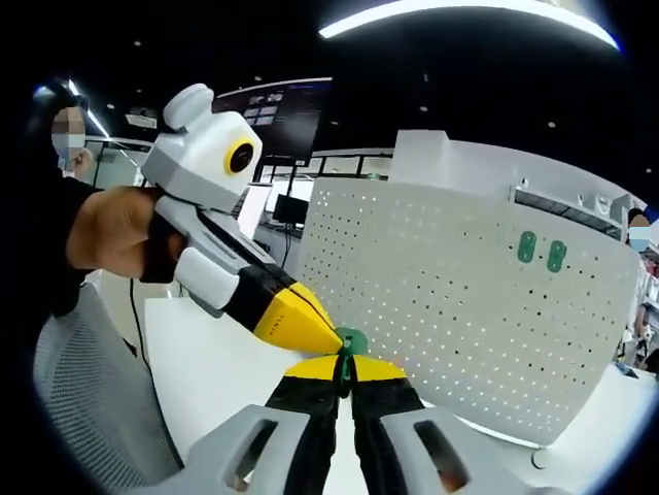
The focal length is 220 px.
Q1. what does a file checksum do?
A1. It lets you check whether a file was changed or corrupted.

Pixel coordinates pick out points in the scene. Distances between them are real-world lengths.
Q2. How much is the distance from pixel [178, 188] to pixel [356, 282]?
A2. 14.4 inches or so.

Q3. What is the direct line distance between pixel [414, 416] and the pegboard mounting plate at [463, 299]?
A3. Looks like 11.4 inches.

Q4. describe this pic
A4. A gripper with yellow fingertips meets a second hand-held gripper over a white table, with a large perforated white board behind them and a person seated on the left.

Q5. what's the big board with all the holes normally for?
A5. Hanging or mounting tools and parts

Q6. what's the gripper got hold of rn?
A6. A small green piece

